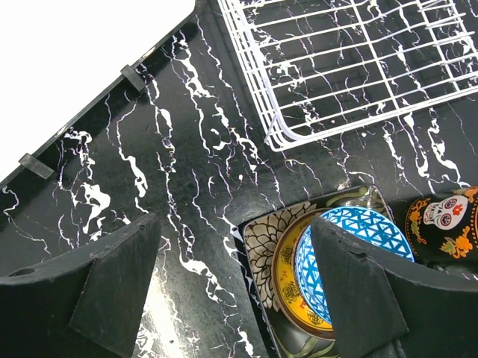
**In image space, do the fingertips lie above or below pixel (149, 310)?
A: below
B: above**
B: above

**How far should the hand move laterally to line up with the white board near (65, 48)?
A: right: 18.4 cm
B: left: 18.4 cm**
B: left: 18.4 cm

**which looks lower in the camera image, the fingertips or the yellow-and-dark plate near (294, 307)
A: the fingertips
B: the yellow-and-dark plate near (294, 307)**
B: the yellow-and-dark plate near (294, 307)

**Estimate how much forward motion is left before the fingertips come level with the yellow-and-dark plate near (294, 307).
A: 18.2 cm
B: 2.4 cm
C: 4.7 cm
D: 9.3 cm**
B: 2.4 cm

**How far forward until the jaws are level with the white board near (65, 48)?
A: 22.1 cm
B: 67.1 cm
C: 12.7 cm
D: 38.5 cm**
A: 22.1 cm

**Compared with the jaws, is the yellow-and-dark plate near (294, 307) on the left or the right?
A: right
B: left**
A: right

